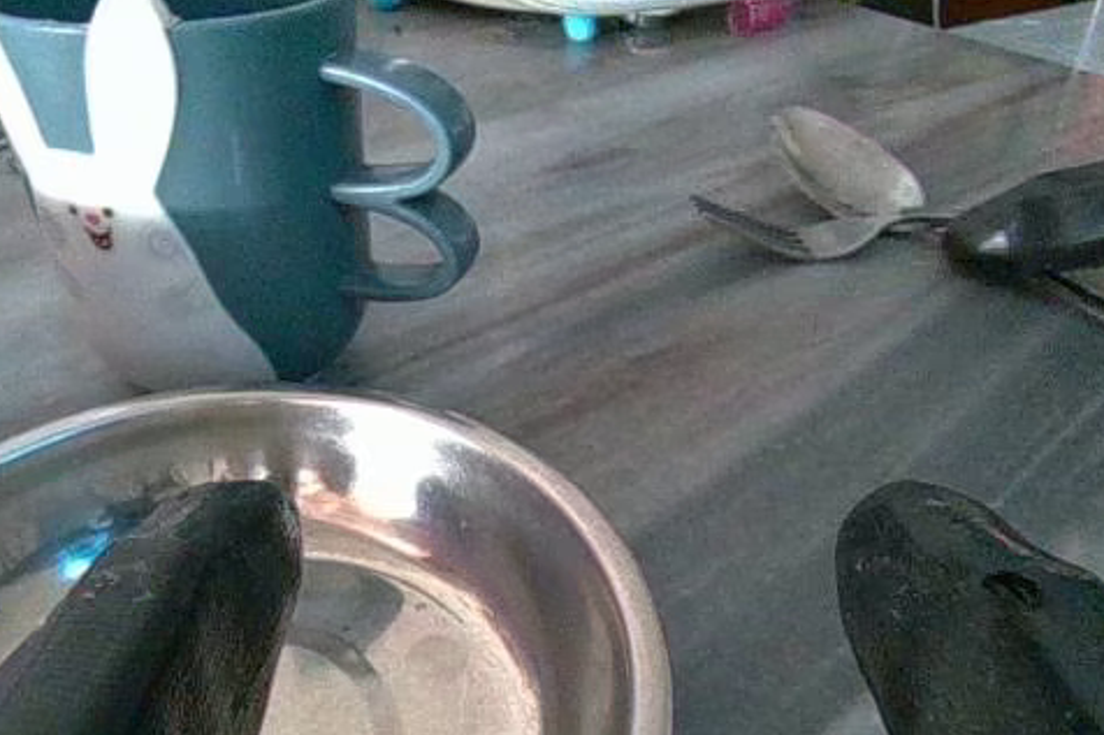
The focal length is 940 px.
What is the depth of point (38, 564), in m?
0.17
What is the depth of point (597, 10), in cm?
47.5
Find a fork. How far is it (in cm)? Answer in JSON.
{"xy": [819, 239], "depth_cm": 31.5}
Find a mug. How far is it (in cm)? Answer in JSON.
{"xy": [175, 86], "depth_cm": 17.6}
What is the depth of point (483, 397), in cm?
24.3
